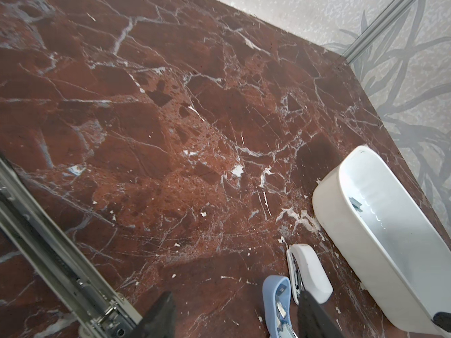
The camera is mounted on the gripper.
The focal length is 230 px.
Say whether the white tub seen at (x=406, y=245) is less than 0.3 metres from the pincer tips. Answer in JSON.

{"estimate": false}

